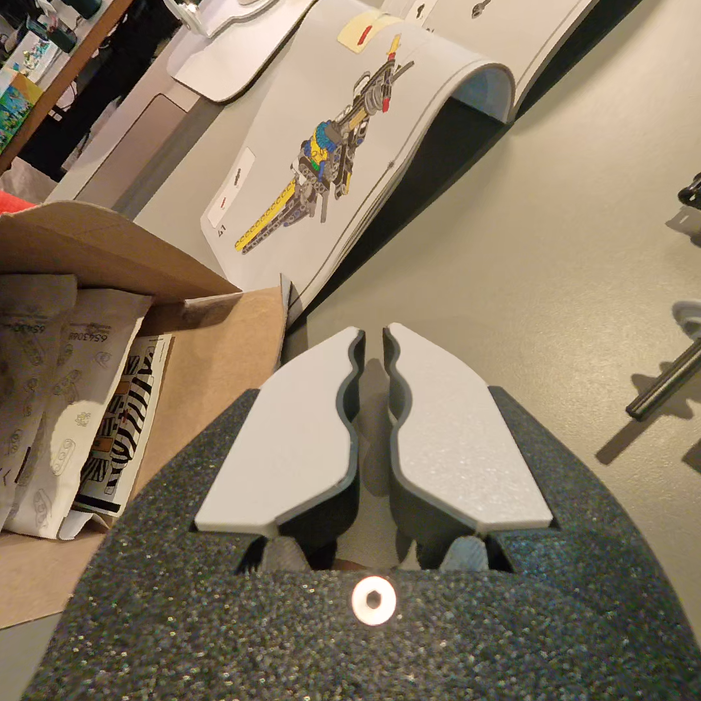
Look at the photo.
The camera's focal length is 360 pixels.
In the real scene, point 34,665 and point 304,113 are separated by 332 mm, point to point.
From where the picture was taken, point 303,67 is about 203 mm away.
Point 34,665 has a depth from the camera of 205 mm.
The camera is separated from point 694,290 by 110 mm.
